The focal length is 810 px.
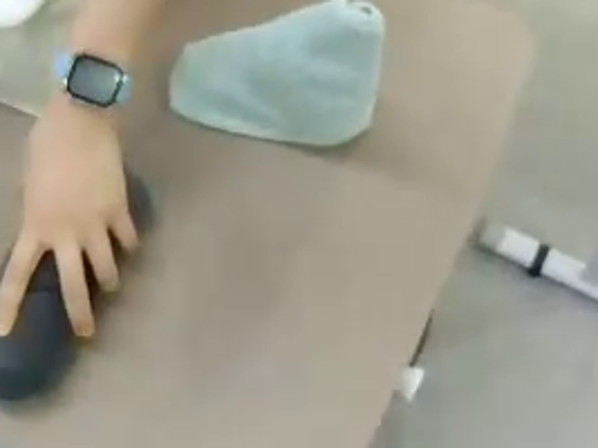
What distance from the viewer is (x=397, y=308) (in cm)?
65.4

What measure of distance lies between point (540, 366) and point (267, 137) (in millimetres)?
1012

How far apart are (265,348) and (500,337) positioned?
1.020 meters

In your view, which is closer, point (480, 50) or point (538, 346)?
point (480, 50)

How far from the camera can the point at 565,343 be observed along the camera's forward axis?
5.083 feet

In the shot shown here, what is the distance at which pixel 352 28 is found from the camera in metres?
0.541

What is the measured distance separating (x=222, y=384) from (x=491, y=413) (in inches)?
39.03

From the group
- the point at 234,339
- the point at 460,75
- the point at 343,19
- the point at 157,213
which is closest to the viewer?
the point at 343,19

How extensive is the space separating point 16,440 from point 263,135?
336 mm

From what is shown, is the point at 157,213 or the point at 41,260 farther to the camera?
the point at 157,213

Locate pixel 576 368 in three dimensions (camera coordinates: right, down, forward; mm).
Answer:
(552, 274, 1526)

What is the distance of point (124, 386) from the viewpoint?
0.626 metres

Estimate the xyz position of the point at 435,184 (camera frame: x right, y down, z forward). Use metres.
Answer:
(0.120, -0.034, 0.704)

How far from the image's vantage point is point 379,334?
25.34 inches

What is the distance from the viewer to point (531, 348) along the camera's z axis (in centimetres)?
154.7

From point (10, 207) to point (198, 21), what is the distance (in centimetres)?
26.3

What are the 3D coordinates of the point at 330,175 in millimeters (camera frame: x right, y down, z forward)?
(28, -42, 709)

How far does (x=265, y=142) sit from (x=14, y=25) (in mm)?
242

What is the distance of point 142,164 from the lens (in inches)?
28.27

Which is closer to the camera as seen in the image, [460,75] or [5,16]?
[5,16]

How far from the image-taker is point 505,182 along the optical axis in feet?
5.635

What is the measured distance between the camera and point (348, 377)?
0.629 m

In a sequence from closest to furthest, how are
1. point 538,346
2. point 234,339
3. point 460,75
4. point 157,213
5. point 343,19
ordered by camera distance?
1. point 343,19
2. point 234,339
3. point 157,213
4. point 460,75
5. point 538,346
